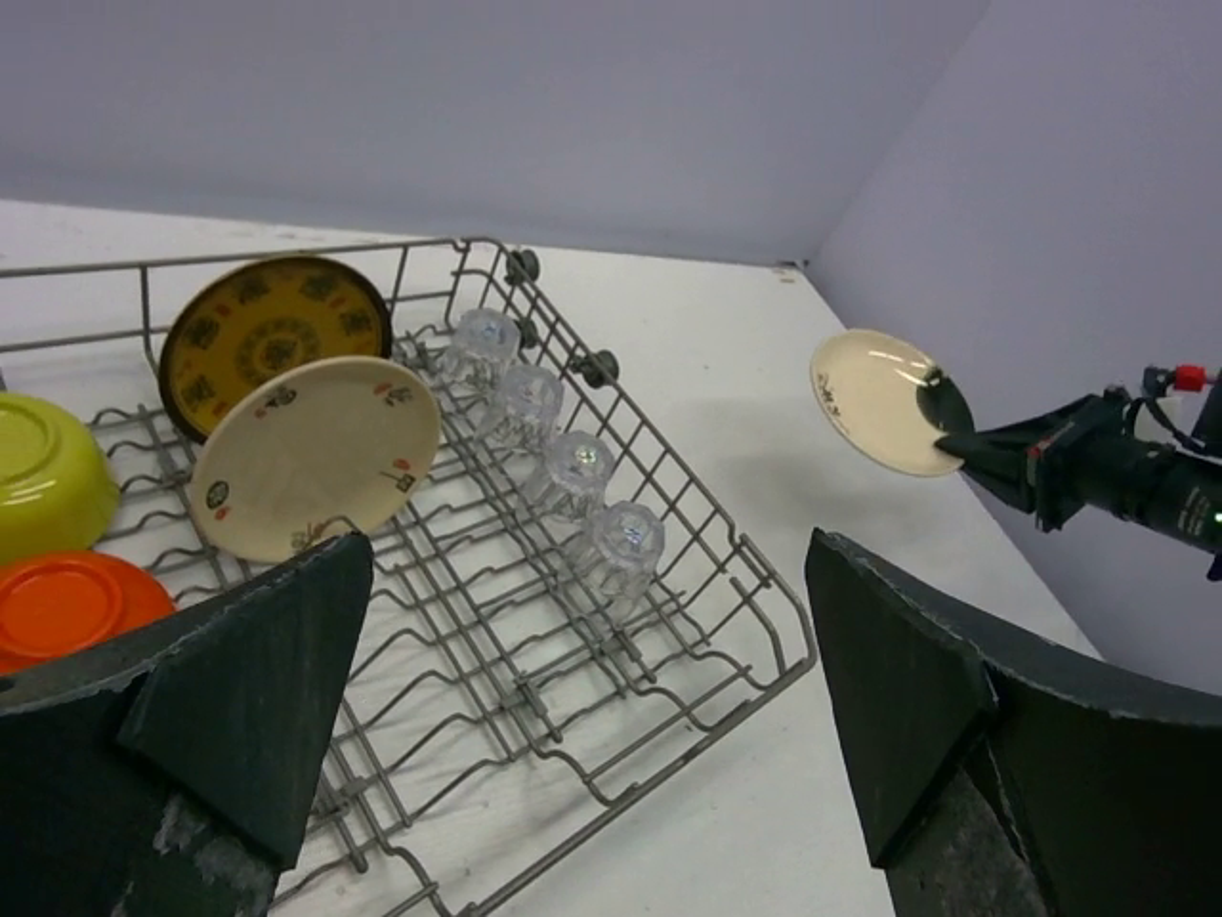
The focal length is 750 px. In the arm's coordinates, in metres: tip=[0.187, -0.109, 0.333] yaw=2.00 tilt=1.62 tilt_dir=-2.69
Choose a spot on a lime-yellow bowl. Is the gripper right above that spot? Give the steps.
Lime-yellow bowl: pixel (58, 488)
Going straight down, the gripper lands: below the picture
Gap right in the picture ≈ -0.202 m
Gap up in the picture ≈ 0.179 m
Picture right, in the arm's axes = (cos(yaw), sin(yaw)) = (cos(2.00), sin(2.00)) = (-0.416, 0.909)
Picture up, in the arm's axes = (-sin(yaw), cos(yaw)) = (-0.909, -0.416)
Move = gap right × picture right + gap up × picture up = -0.202 × (-0.416, 0.909) + 0.179 × (-0.909, -0.416) = (-0.079, -0.258) m
Goal = tip + move = (0.187, -0.109) + (-0.079, -0.258) = (0.108, -0.367) m
Length of the move = √((-0.079)² + (-0.258)²) = 0.270 m
Lined up (within 0.02 m)? 0.270 ≥ 0.02, so no
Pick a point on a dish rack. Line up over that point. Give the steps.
Dish rack: pixel (510, 715)
Going straight down, the gripper lands: below the picture
Gap right in the picture ≈ 0.067 m
Gap up in the picture ≈ 0.129 m
Picture right, in the arm's axes = (cos(yaw), sin(yaw)) = (cos(2.00), sin(2.00)) = (-0.416, 0.909)
Picture up, in the arm's axes = (-sin(yaw), cos(yaw)) = (-0.909, -0.416)
Move = gap right × picture right + gap up × picture up = 0.067 × (-0.416, 0.909) + 0.129 × (-0.909, -0.416) = (-0.145, 0.007) m
Goal = tip + move = (0.187, -0.109) + (-0.145, 0.007) = (0.042, -0.102) m
Length of the move = √((-0.145)² + 0.007²) = 0.145 m
Already lined up (within 0.02 m)? 0.145 ≥ 0.02, so no
